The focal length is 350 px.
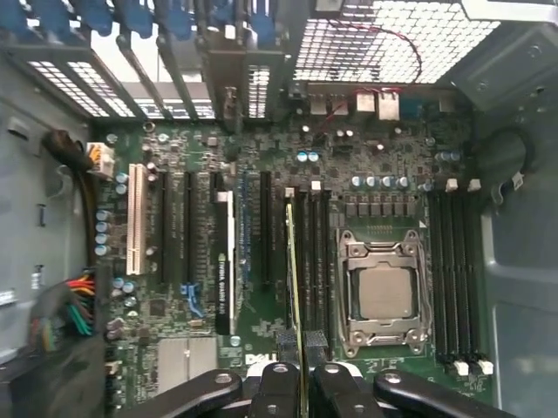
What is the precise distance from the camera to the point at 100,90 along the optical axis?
0.741 ft

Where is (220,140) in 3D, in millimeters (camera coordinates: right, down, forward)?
(-48, -61, 289)

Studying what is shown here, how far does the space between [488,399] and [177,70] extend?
1.132ft

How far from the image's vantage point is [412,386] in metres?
0.102

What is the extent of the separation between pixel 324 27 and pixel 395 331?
0.228m

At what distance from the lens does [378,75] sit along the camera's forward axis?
0.831 ft

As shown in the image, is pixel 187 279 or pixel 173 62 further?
pixel 187 279

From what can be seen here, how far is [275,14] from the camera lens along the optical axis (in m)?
0.171

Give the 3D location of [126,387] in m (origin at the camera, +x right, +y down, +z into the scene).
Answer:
(-0.117, 0.135, 0.265)

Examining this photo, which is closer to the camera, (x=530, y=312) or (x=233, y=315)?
(x=233, y=315)

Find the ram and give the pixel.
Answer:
(293, 279)

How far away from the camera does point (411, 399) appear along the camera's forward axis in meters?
0.096

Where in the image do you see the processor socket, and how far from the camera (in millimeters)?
(381, 293), 279 millimeters

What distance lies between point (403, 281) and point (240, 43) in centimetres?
21.5

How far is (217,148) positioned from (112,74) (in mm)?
100

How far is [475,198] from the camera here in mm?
301

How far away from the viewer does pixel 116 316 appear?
0.270 m

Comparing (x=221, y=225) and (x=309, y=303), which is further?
(x=309, y=303)

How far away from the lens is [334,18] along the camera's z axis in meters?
0.178
